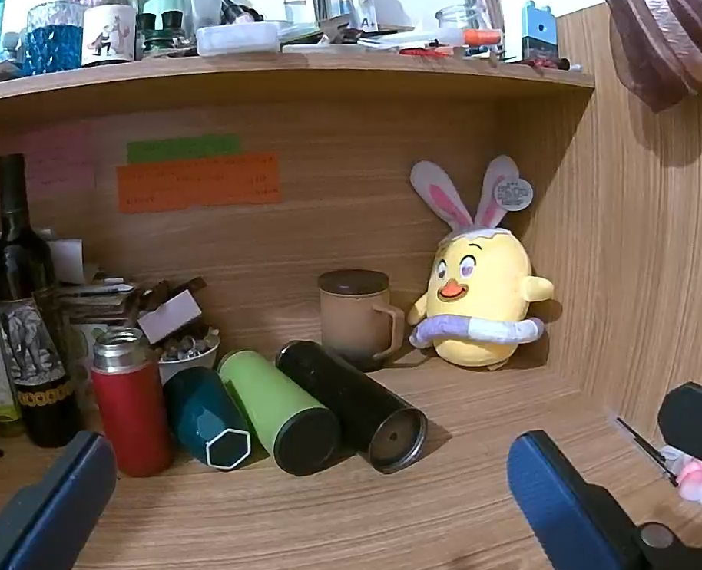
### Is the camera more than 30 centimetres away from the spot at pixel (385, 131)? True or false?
true

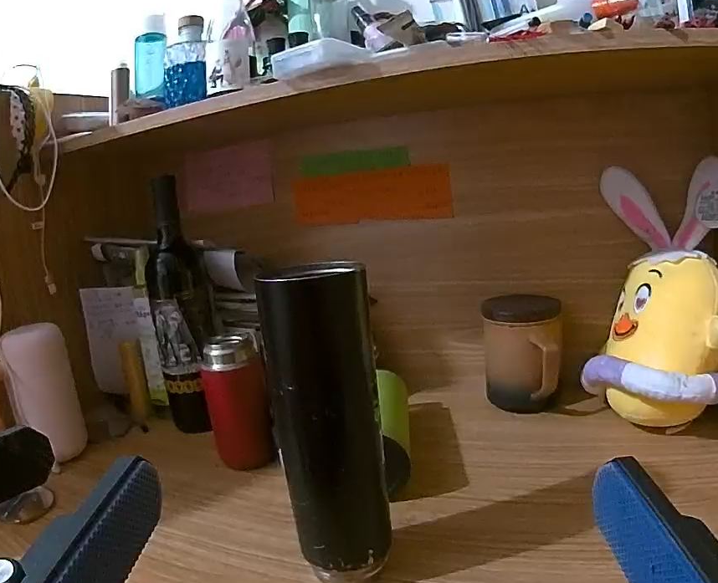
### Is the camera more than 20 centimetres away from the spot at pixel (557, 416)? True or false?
true

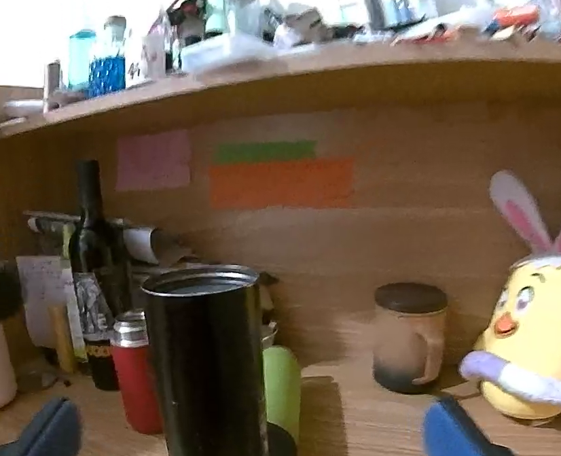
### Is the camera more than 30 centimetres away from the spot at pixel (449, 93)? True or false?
true

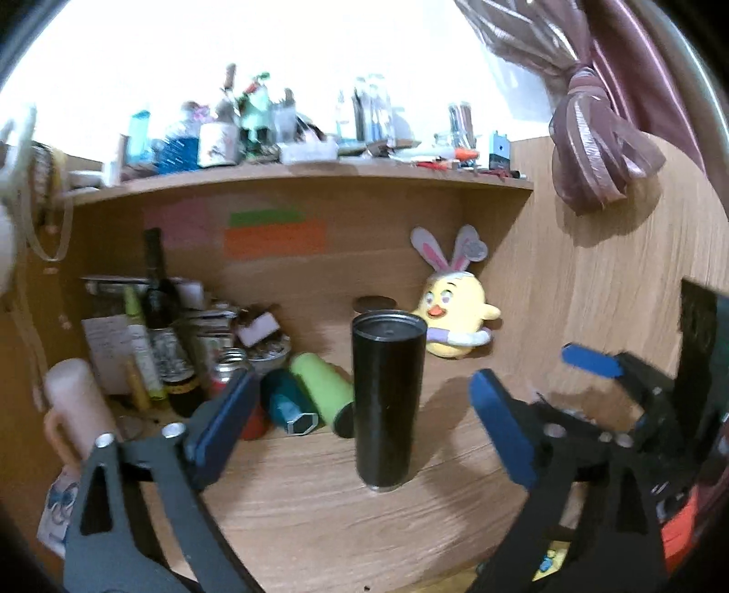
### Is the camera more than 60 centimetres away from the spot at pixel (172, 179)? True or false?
false

